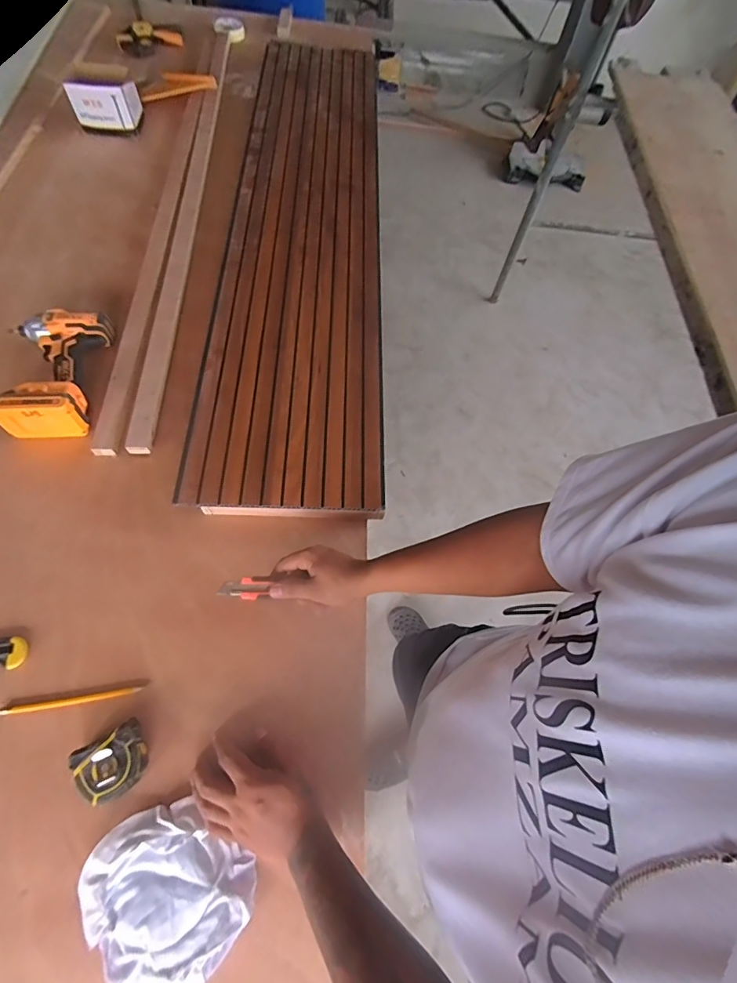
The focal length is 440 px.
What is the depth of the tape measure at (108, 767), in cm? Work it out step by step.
Endpoints: (75, 786), (146, 744)
Real size: about 9.6 cm
Size in the image = sqrt((146 - 75)^2 + (786 - 744)^2) = 82 px
Depth = focal length * real size / size in the image = 440 * 9.6 / 82 = 51.5 cm
